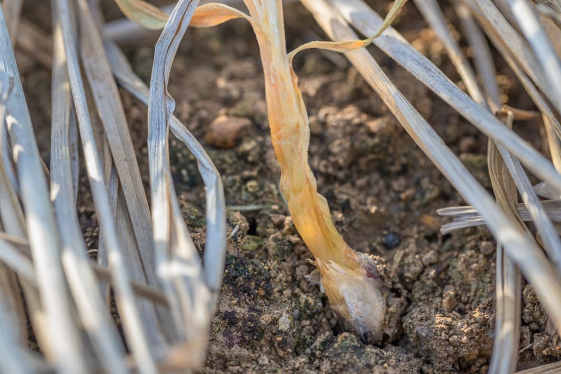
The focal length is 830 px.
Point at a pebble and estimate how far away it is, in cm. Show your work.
Position in the image: (226, 131)
Endpoints: (206, 140), (250, 120)
Size in the image = sqrt((250 - 206)^2 + (140 - 120)^2) = 48 px
True size: about 2.0 cm
Distance = focal length * true size / size in the image = 830 * 2.0 / 48 = 34.6 cm
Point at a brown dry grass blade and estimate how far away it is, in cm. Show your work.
Position in the image: (165, 196)
Endpoints: (176, 5), (201, 361)
Size in the image = sqrt((201 - 176)^2 + (361 - 5)^2) = 357 px
True size: about 10.9 cm
Distance = focal length * true size / size in the image = 830 * 10.9 / 357 = 25.3 cm
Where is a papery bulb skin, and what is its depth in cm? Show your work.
Position in the image: (361, 295)
Endpoints: (319, 258), (390, 337)
Size in the image = sqrt((390 - 319)^2 + (337 - 258)^2) = 106 px
True size: about 3.7 cm
Distance = focal length * true size / size in the image = 830 * 3.7 / 106 = 29.0 cm
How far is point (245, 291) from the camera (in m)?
0.293
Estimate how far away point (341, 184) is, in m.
0.338
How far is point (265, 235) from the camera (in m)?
0.314
